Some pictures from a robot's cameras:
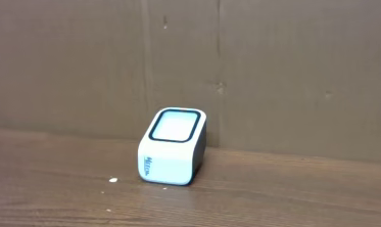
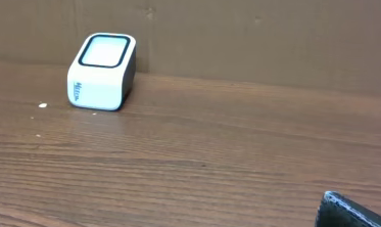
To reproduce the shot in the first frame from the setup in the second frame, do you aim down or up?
up
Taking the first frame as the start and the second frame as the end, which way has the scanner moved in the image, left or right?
left
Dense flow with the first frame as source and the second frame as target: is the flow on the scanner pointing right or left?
left
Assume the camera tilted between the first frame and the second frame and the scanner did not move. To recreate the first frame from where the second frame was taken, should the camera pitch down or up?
up
